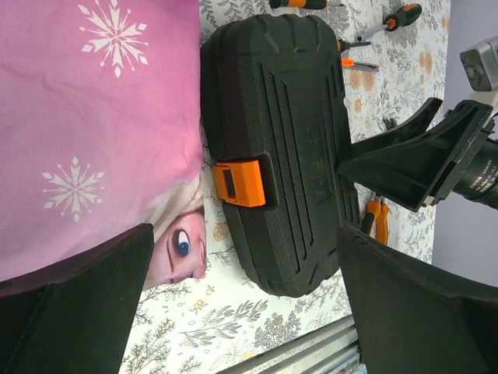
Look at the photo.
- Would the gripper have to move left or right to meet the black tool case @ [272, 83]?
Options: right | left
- right
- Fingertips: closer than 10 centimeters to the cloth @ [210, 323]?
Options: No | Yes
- No
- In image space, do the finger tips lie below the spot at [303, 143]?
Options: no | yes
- yes
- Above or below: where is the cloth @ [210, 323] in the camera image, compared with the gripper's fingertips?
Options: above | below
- below
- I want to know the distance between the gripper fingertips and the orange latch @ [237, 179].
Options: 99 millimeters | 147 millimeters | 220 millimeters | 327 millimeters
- 99 millimeters
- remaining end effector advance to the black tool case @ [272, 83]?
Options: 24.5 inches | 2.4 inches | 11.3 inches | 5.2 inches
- 5.2 inches
